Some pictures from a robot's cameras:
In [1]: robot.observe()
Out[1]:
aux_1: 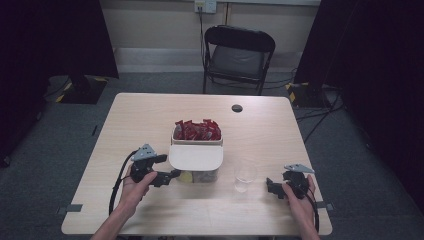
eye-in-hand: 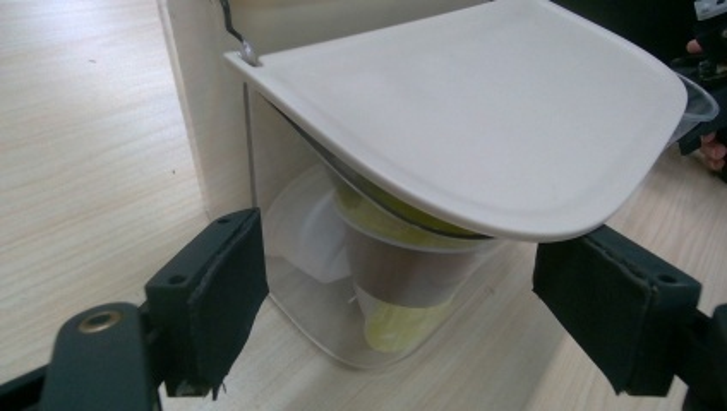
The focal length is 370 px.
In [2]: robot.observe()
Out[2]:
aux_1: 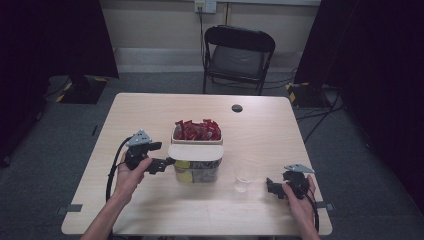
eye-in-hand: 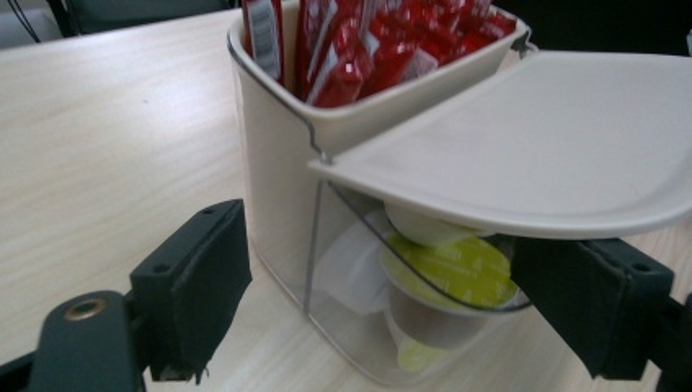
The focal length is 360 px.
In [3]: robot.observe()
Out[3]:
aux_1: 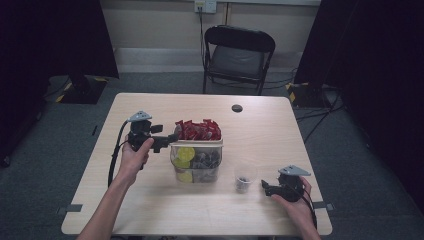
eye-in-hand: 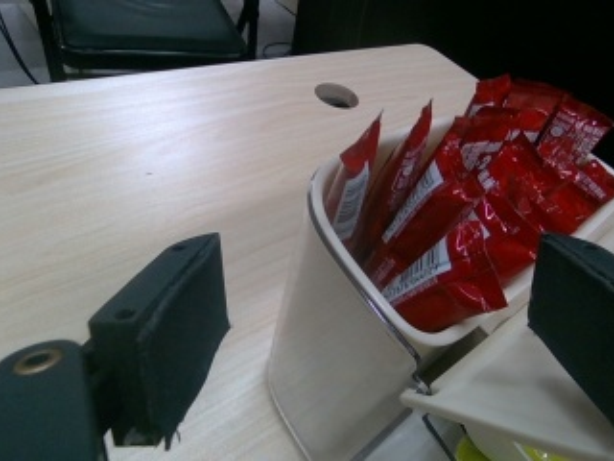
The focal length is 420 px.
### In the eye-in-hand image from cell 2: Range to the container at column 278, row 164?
144 mm.

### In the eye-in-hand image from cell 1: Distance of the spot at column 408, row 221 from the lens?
That's 98 mm.

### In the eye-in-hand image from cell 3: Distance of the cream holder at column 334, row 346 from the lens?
I'd estimate 143 mm.

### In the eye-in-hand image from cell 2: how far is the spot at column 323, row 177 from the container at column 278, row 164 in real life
roughly 35 mm

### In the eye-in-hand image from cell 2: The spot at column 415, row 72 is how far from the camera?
About 136 mm from the camera.

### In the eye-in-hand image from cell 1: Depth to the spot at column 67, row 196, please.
Close to 199 mm.

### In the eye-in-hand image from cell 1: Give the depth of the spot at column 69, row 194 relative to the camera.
200 mm, roughly.

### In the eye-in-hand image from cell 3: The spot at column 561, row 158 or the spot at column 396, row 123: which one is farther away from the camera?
The spot at column 396, row 123 is farther.

